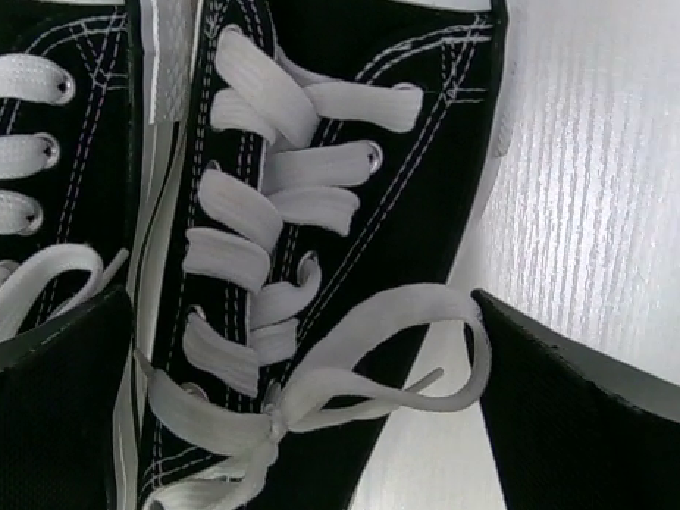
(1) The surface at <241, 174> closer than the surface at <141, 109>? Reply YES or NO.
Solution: YES
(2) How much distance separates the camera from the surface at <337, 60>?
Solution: Roughly 0.133 m
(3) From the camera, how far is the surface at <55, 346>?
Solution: Roughly 0.100 m
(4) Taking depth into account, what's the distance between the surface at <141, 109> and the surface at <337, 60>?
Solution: Roughly 0.059 m
